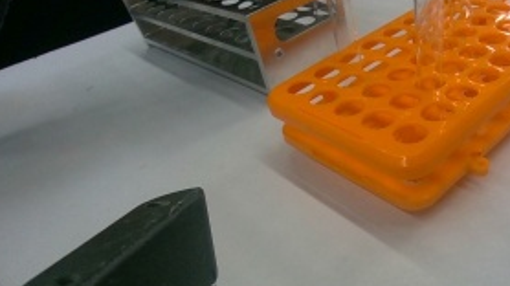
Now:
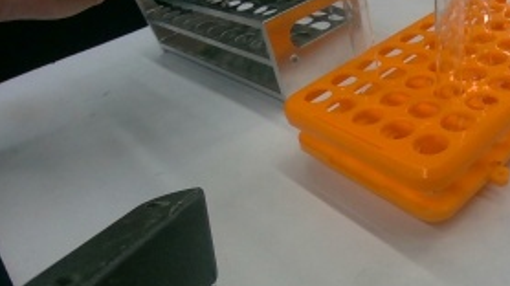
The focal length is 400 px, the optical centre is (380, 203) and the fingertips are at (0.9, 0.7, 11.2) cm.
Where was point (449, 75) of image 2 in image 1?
[431, 68]
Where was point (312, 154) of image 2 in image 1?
[295, 146]
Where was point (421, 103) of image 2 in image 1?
[402, 95]
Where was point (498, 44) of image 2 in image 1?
[479, 39]
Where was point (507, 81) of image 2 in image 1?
[487, 74]
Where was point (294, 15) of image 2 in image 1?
[278, 10]
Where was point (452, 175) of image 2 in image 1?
[431, 163]
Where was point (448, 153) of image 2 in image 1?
[427, 141]
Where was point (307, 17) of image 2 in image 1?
[291, 12]
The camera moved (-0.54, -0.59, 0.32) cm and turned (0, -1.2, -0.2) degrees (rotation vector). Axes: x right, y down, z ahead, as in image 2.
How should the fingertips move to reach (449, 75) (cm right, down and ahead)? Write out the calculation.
In image 1: (431, 68)
Lens distortion: small
With the camera's turn undone = (431, 68) rotated by (0, 1.2, 0.2) degrees = (440, 68)
Parallax in x = 440 - 449 = -9 px, too small to triangulate
Depth ≈ 24.0 cm
Right of the camera = (x - centre x) · depth / focal length = (449 - 380) · 24.0 / 400 = 4.1 cm
Down from the camera = (y - centre y) · depth / focal length = (75 - 203) · 24.0 / 400 = -7.7 cm
Offset = (right, down, depth) - fingertips = (4.1, -7.7, 24.0) - (0.9, 0.7, 11.2) = (3.2, -8.4, 12.8) cm
If I closed now, would that point be between the fingertips? no
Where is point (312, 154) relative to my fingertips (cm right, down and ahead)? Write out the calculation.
In image 1: (295, 146)
Lens distortion: small
With the camera's turn undone = (295, 146) rotated by (0, 1.2, 0.2) degrees = (304, 146)
Parallax in x = 304 - 312 = -8 px, too small to triangulate
Depth ≈ 26.1 cm
Right of the camera = (x - centre x) · depth / focal length = (312 - 380) · 26.1 / 400 = -4.4 cm
Down from the camera = (y - centre y) · depth / focal length = (154 - 203) · 26.1 / 400 = -3.2 cm
Offset = (right, down, depth) - fingertips = (-4.4, -3.2, 26.1) - (0.9, 0.7, 11.2) = (-5.3, -3.9, 14.9) cm
If I closed now, would that point be between the fingertips? no
